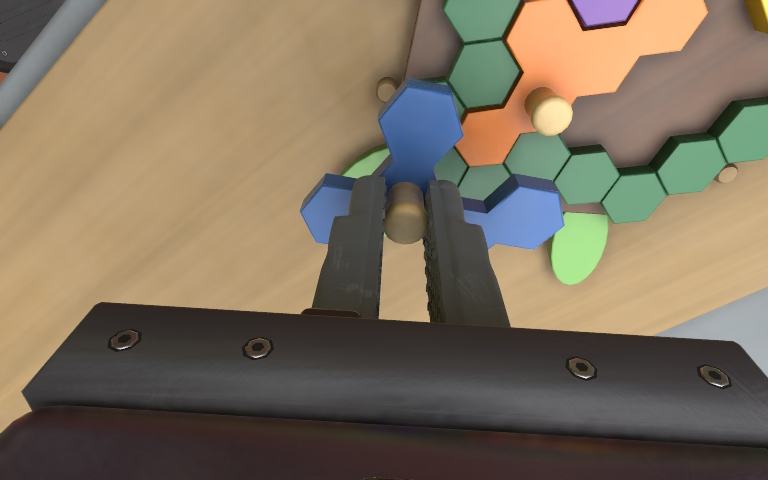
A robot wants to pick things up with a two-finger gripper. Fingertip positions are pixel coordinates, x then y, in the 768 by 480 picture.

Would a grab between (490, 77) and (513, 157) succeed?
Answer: No

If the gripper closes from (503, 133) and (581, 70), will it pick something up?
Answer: Yes

